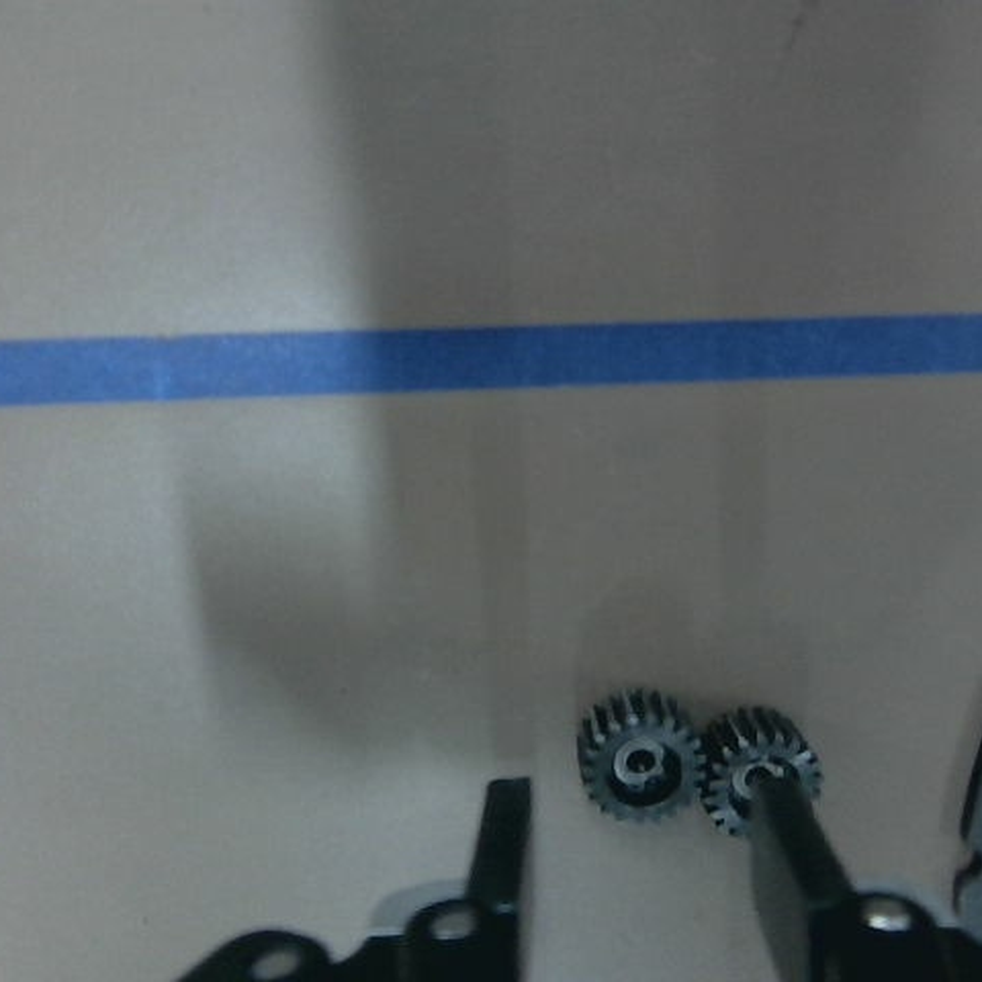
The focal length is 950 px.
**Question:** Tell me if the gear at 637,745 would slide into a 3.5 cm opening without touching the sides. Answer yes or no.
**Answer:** yes

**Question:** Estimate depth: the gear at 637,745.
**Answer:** Roughly 18.2 cm.

